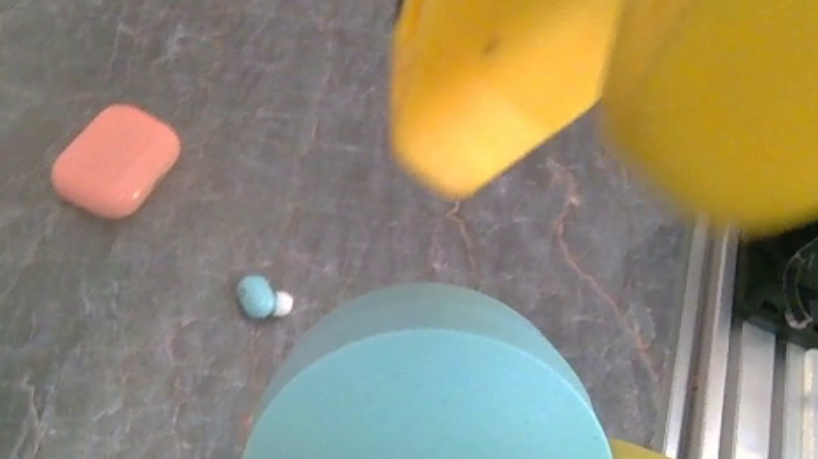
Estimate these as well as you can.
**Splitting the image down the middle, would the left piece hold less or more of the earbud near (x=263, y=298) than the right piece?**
More

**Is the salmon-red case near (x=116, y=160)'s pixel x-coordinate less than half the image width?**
Yes

